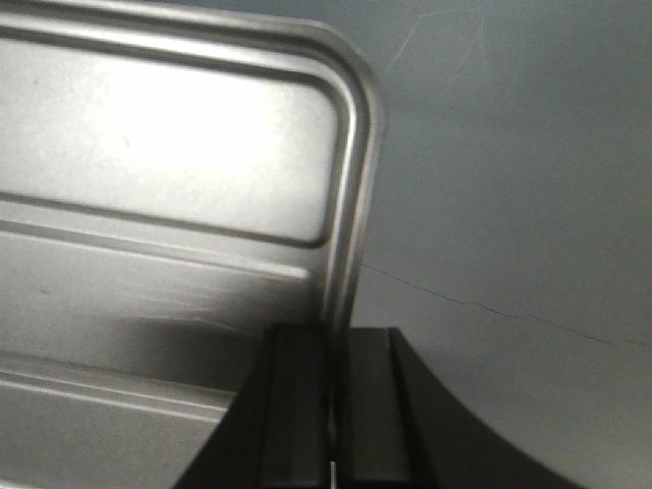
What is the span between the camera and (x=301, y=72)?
0.342 feet

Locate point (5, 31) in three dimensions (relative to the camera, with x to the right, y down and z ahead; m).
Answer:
(-0.070, -0.043, 0.109)

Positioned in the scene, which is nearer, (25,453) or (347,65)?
(347,65)

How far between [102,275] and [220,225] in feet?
0.106

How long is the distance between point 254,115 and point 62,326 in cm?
7.3

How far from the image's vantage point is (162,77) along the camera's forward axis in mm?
110

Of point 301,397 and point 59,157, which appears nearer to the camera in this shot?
point 301,397

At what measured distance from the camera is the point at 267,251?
0.117 metres

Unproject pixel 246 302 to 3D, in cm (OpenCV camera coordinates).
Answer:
(-1.9, 1.8, 11.9)

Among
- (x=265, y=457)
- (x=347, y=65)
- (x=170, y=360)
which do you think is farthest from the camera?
(x=170, y=360)

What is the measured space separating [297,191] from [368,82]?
0.093 feet

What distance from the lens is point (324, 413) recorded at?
0.278 ft

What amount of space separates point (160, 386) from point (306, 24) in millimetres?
95

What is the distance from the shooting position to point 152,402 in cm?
13.1

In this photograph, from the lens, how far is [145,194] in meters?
0.116

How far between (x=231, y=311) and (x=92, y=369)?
4.4 cm

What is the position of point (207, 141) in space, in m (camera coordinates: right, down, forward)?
(-0.027, -0.019, 0.113)

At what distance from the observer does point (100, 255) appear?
0.120 metres

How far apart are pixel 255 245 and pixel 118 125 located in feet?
0.133

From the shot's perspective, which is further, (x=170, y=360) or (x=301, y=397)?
(x=170, y=360)

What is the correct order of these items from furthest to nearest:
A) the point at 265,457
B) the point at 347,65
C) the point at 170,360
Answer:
1. the point at 170,360
2. the point at 347,65
3. the point at 265,457

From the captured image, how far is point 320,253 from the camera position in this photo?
11.5 cm

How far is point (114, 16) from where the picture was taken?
0.103 m
